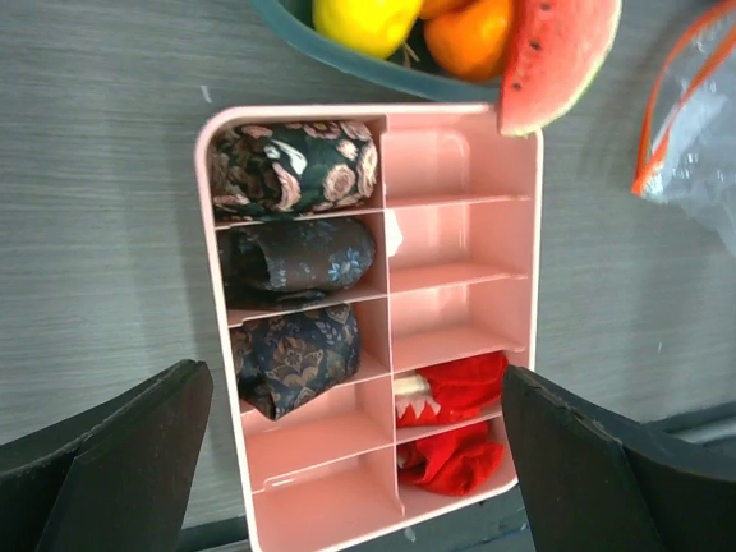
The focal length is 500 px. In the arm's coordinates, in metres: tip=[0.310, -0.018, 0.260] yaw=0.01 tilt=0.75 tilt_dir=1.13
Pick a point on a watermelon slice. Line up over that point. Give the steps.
Watermelon slice: pixel (556, 58)
Where the gripper would land: (241, 276)
Offset right in the image ~ 0.187 m
Offset up in the image ~ 0.136 m
Image right, in the arm's axes = (cos(yaw), sin(yaw)) = (cos(0.01), sin(0.01)) = (1.000, 0.010)
Image up, in the arm's axes = (-sin(yaw), cos(yaw)) = (-0.010, 1.000)
Move = offset right * image right + offset up * image up = 0.187 * (1.000, 0.010) + 0.136 * (-0.010, 1.000) = (0.186, 0.138) m
New position = tip + move = (0.310, -0.018) + (0.186, 0.138) = (0.496, 0.120) m
Length of the move = sqrt(0.186**2 + 0.138**2) = 0.232 m
Already lined up (within 0.02 m)? 0.232 >= 0.02, so no
